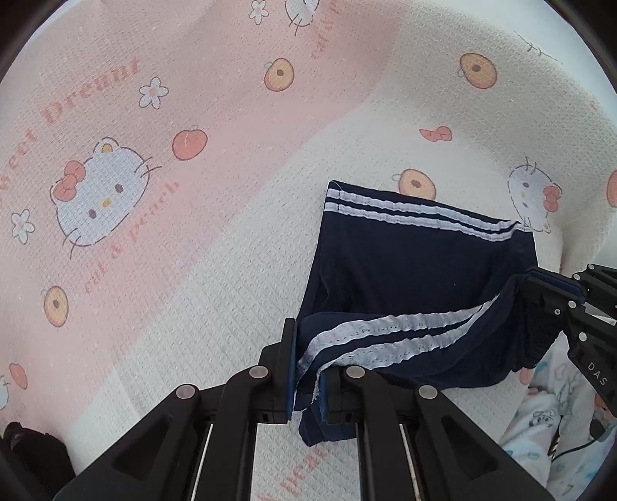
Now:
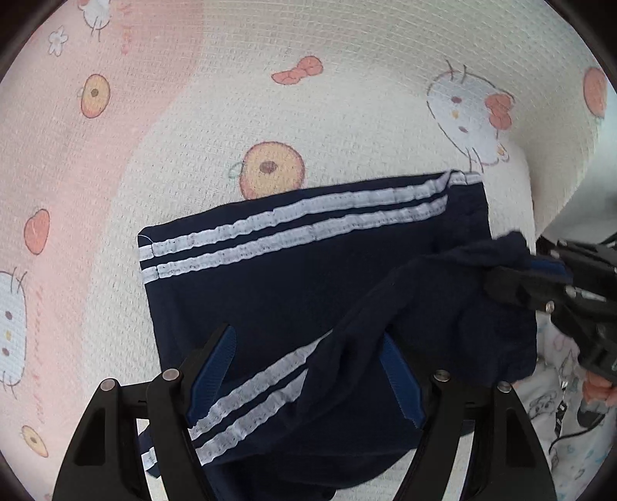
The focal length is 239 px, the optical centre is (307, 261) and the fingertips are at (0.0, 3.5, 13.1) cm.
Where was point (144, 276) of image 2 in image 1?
[326, 206]
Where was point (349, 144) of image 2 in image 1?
[460, 189]
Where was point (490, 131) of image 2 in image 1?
[542, 211]
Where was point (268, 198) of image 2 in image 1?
[417, 198]
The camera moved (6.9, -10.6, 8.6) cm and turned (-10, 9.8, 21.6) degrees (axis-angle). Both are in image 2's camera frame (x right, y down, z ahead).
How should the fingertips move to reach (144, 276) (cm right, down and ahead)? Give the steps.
Same point in image 1: (326, 206)
Lens distortion: large, but it mostly cancels out here
Without the rotation = (326, 206) rotated by (10, -9.8, -21.6) degrees = (255, 164)
Parallax in y = 164 - 276 = -112 px
Pixels from centre = 164 - 261 = -97 px
Depth = (focal length * move down - pixels from centre * move ahead) / parallax = (239 * (-10.6) - (-97) * 8.6) / (-112) = (-2533.4 - (-834.2)) / (-112) = -1699.2 / (-112) = 15.2 cm
Right of the camera ~ -12.6 cm
Down from the camera ~ 1.2 cm
From the fingertips = (right, down, depth) - fingertips = (-12.6, 1.2, 15.2) - (0.0, 3.5, 13.1) = (-12.6, -2.3, 2.1) cm
Between the fingers? no
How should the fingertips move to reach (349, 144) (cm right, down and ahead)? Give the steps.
Same point in image 1: (460, 189)
Lens distortion: too large to triangulate
Depth ~ 17.4 cm
Right of the camera ~ 3.3 cm
Down from the camera ~ -9.4 cm
From the fingertips = (right, down, depth) - fingertips = (3.3, -9.4, 17.4) - (0.0, 3.5, 13.1) = (3.3, -12.9, 4.3) cm
Between the fingers? no
